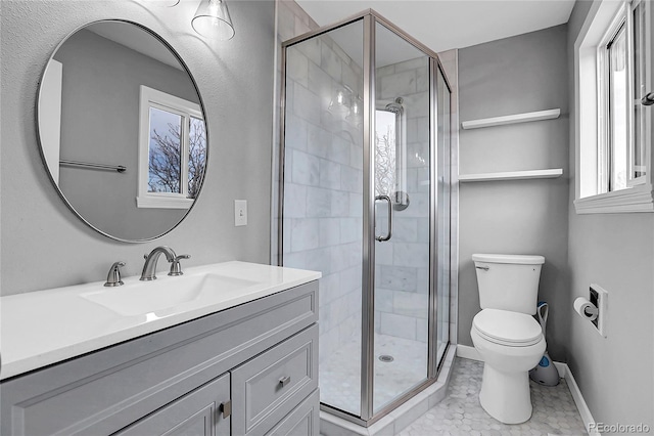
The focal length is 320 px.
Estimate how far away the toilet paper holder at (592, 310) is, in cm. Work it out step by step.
Endpoints: (599, 285), (599, 333)
Real size ≈ 23.8 cm
Size in the image = 333 − 285 = 48 px
Depth = focal length × real size / size in the image = 320 × 23.8 / 48 = 158.7 cm
